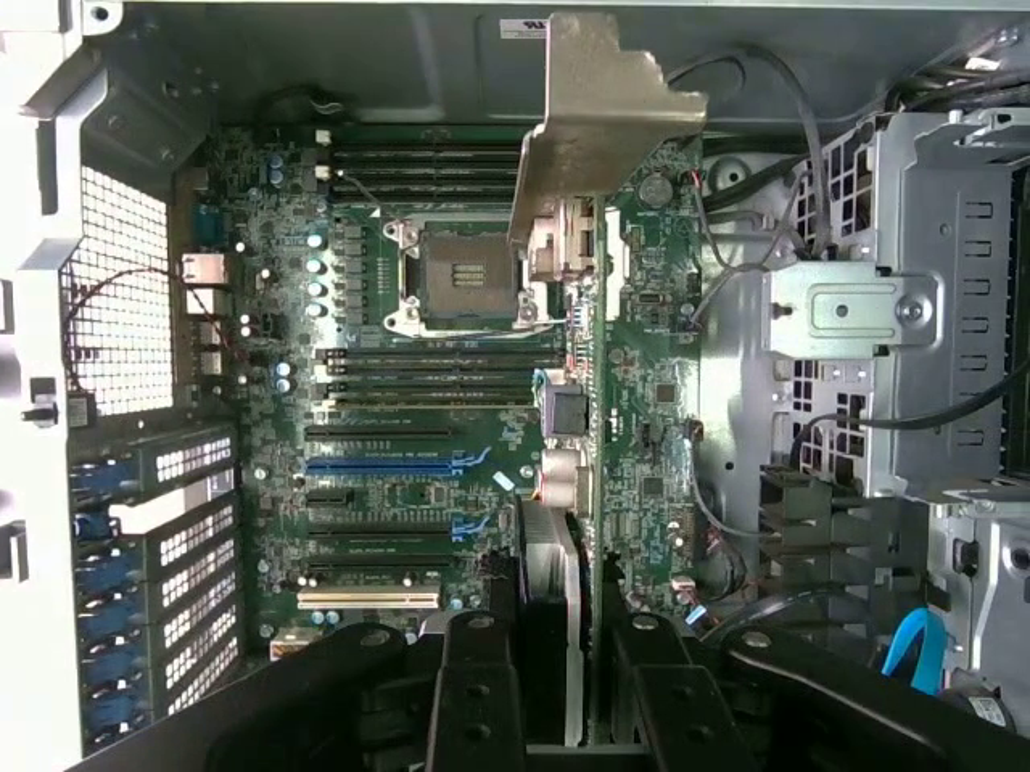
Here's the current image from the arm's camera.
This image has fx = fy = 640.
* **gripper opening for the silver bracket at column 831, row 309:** 4.7 cm.
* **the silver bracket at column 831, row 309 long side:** 8.8 cm.
